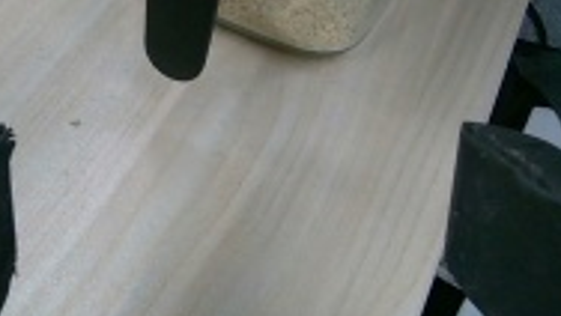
(1) For this image, is the camera closer to the spot at pixel <210, 305> or not, when compared with the spot at pixel <508, 231>?
Solution: No.
(2) The spot at pixel <493, 99> is how far from the camera?
Solution: Approx. 19.3 cm.
(3) Give the depth of the spot at pixel <144, 293> relative to the camera.
Solution: Approx. 14.6 cm.
(4) quick q: the spot at pixel <344, 281> under 34 cm from the cam?
Solution: Yes.
(5) How far apart, point to point, are the spot at pixel <344, 281> and the spot at pixel <508, 231>?
Solution: Approx. 6.9 cm.
(6) Could you estimate how far the spot at pixel <76, 305> is from the camera?
Solution: Approx. 14.2 cm.
